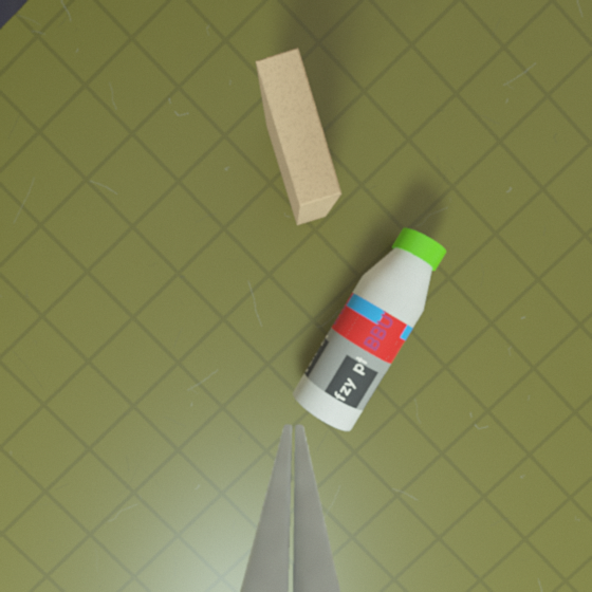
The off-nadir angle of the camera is 4°.
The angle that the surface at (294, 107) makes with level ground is 0°.
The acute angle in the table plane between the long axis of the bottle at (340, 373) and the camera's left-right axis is 59°.
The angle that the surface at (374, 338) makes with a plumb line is 89°.
